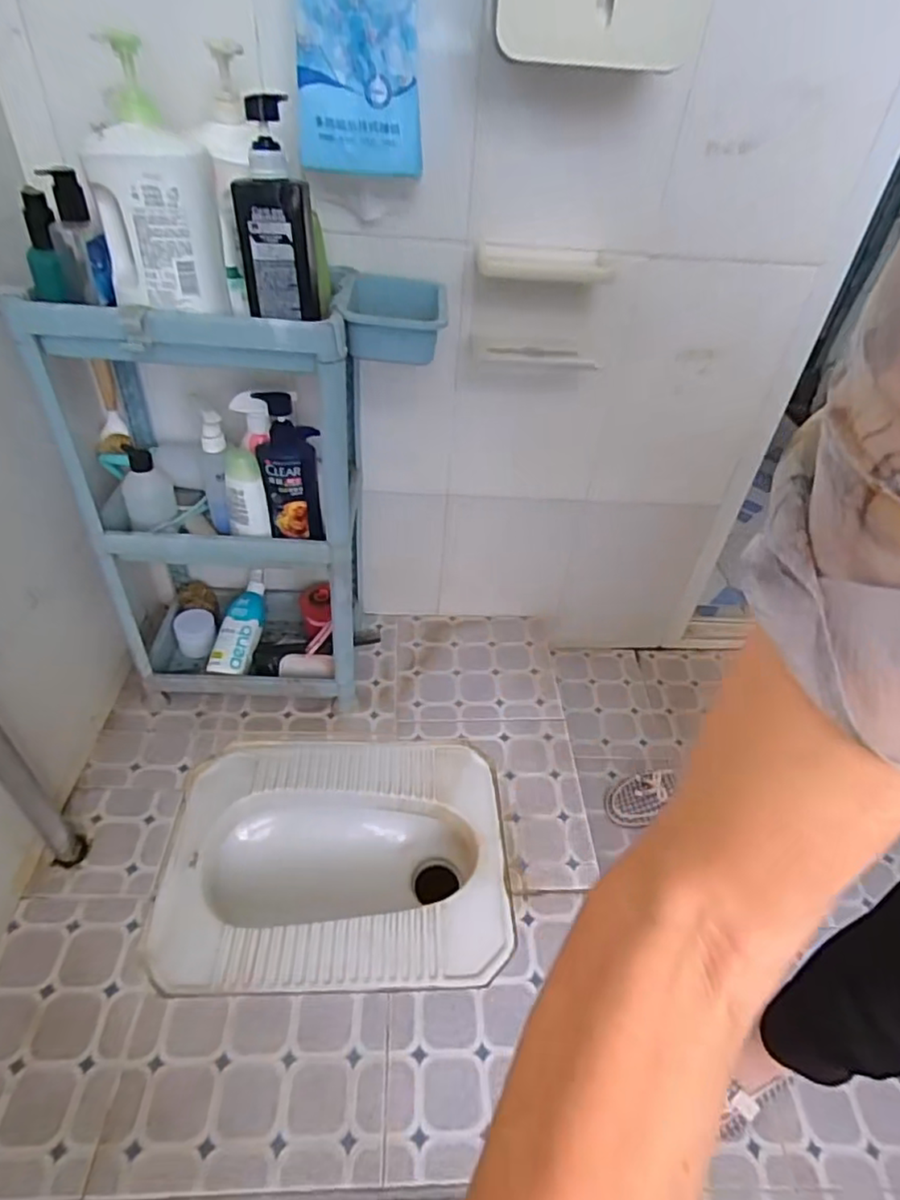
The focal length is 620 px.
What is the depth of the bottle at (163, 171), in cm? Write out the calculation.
Opposite edges: (130, 33), (165, 310)
Real size ≈ 29.4 cm
Apparent size = √((165 - 130)² + (310 - 33)²) = 279 px
Distance from the camera = focal length · real size / apparent size = 620 · 29.4 / 279 = 65.3 cm
